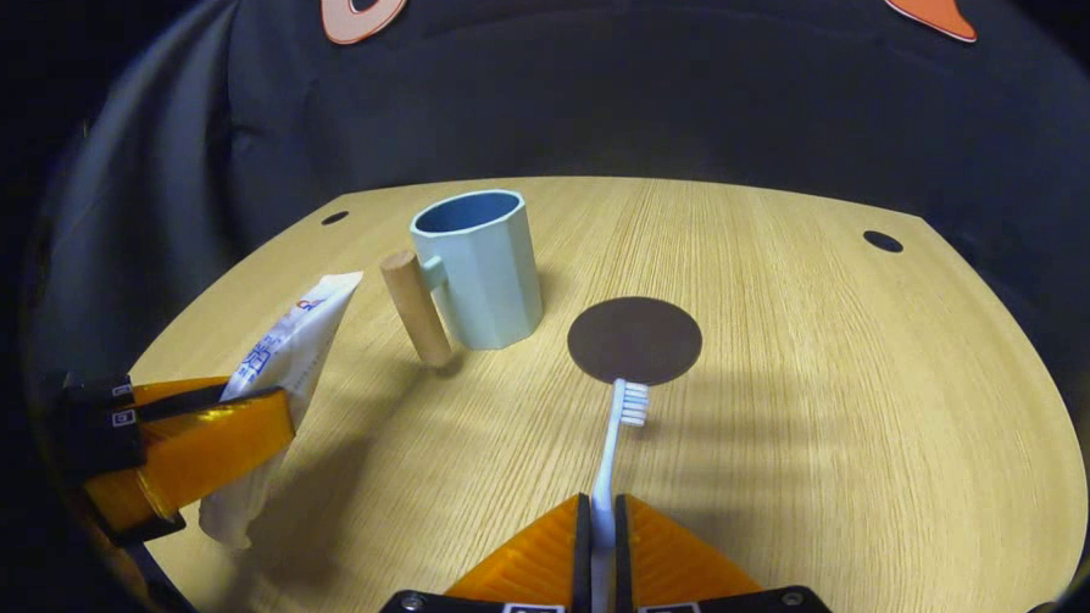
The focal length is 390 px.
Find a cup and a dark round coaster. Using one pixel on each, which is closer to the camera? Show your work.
Cup: pixel (471, 266), depth ≈ 22.3 cm
Dark round coaster: pixel (633, 339), depth ≈ 26.7 cm
Depths: 22.3 < 26.7
Answer: cup
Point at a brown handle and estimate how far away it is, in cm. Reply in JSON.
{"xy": [400, 266], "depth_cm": 18.4}
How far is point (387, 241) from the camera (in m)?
0.43
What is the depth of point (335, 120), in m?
0.51
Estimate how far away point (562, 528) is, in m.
0.11
